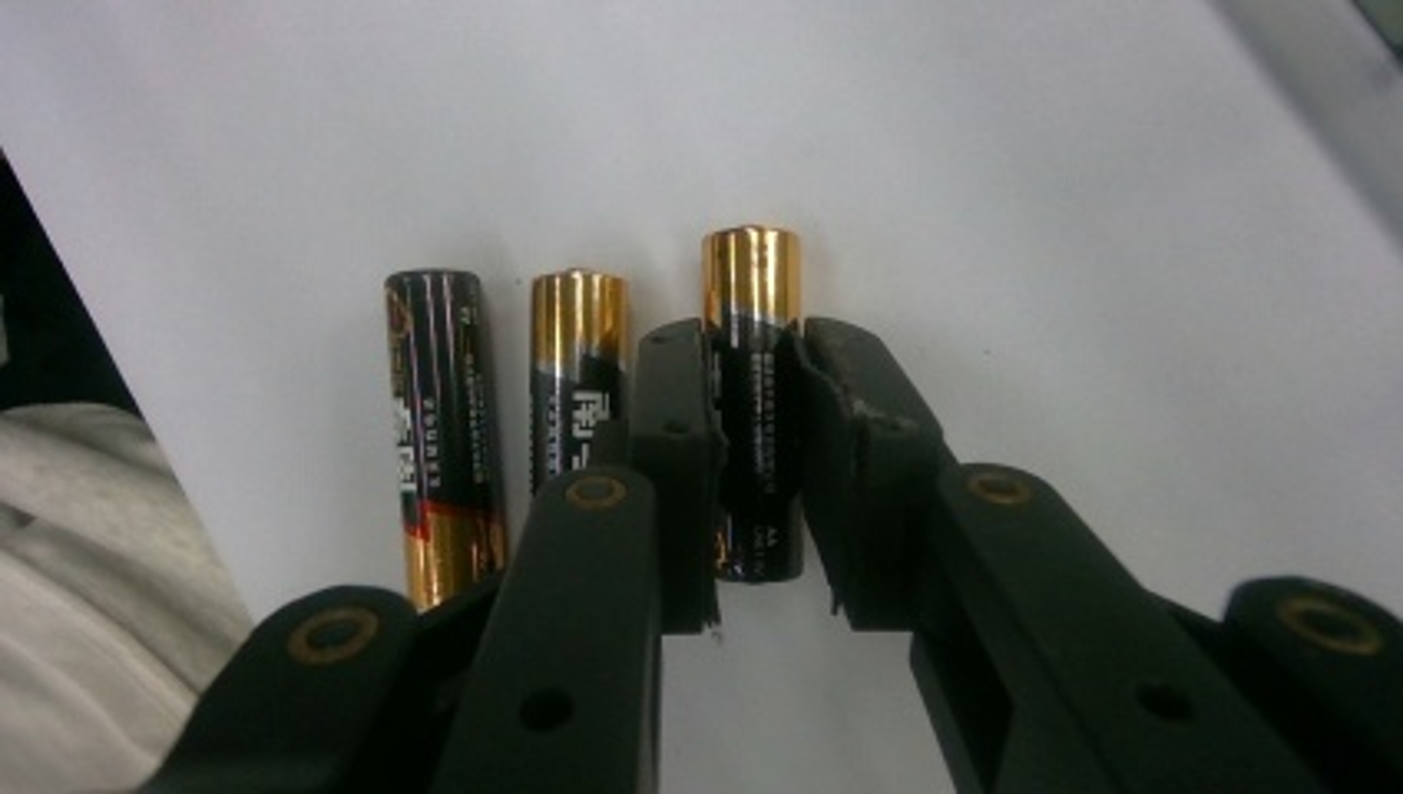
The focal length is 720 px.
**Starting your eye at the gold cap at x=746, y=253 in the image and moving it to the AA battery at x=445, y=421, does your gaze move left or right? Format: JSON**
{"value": "left"}

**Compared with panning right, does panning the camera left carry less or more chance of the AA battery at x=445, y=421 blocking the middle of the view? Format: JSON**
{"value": "more"}

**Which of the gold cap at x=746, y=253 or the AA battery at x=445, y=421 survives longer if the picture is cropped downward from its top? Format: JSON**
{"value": "the AA battery"}

